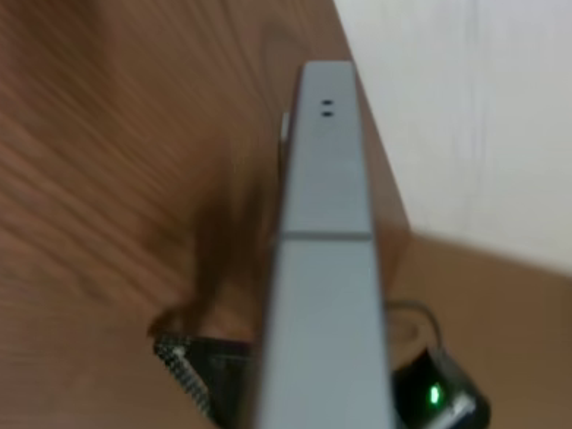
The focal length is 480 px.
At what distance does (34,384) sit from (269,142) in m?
0.276

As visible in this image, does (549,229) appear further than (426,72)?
Yes

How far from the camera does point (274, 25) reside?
1.349 ft

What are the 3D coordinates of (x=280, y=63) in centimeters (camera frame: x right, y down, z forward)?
(-0.5, -13.9, 43.9)

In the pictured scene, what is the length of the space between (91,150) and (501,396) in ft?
3.038

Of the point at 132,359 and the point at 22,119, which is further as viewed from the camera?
the point at 132,359

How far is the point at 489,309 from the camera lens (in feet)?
3.259

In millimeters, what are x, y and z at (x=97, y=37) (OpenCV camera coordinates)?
(-105, -99, 269)

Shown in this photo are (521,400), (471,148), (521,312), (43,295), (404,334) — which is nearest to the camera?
(43,295)

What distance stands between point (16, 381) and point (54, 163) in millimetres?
133

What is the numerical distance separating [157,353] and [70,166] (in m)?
0.171

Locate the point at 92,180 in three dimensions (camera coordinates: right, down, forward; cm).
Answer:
(-11.7, -2.1, 29.5)

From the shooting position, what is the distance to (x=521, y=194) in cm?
73.4

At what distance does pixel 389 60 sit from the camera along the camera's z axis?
0.554 m

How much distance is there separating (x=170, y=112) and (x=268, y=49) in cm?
12.6

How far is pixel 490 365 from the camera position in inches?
37.37

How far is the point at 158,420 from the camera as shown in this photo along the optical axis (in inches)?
16.96

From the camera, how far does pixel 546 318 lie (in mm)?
944

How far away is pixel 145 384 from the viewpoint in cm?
40.0

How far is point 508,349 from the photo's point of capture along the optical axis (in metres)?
0.948

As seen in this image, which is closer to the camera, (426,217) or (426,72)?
(426,72)

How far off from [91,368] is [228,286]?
16.0 centimetres

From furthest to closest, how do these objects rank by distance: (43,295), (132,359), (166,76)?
(132,359)
(166,76)
(43,295)
